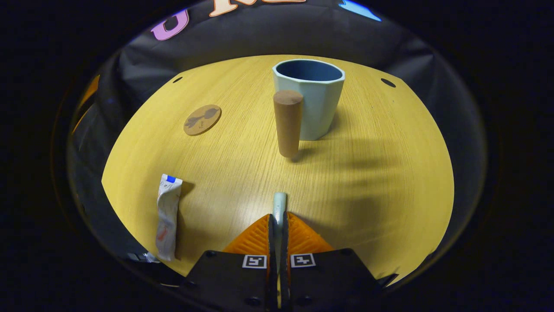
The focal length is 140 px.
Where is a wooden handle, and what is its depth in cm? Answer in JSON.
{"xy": [287, 99], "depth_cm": 9.3}
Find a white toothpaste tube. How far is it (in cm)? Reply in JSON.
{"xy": [170, 183], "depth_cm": 15.7}
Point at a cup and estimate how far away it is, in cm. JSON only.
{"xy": [312, 77], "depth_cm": 15.6}
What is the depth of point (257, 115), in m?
0.225
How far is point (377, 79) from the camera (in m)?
0.274
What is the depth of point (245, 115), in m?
0.228
